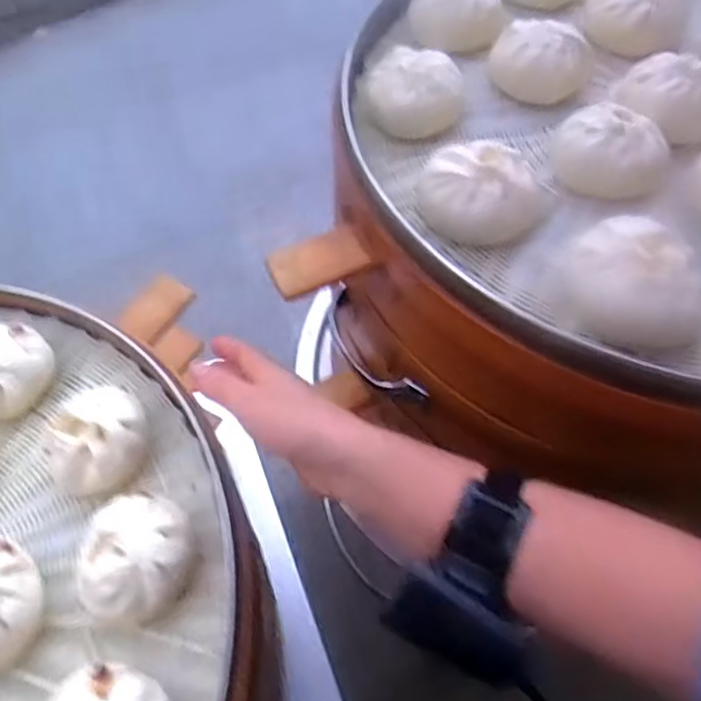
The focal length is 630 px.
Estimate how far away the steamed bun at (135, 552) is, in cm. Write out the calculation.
Opposite edges: (135, 493), (135, 626)
Real size ≈ 8.3 cm
Size in the image = 626 − 493 = 133 px
Distance = focal length × real size / size in the image = 630 × 8.3 / 133 = 39.3 cm
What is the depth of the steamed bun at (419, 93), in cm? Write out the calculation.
Opposite edges: (360, 88), (464, 88)
Real size ≈ 7.7 cm
Size in the image = 464 − 360 = 104 px
Distance = focal length × real size / size in the image = 630 × 7.7 / 104 = 46.6 cm
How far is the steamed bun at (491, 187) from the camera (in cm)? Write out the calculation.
Opposite edges: (416, 195), (550, 195)
Real size ≈ 8.6 cm
Size in the image = 550 − 416 = 134 px
Distance = focal length × real size / size in the image = 630 × 8.6 / 134 = 40.4 cm
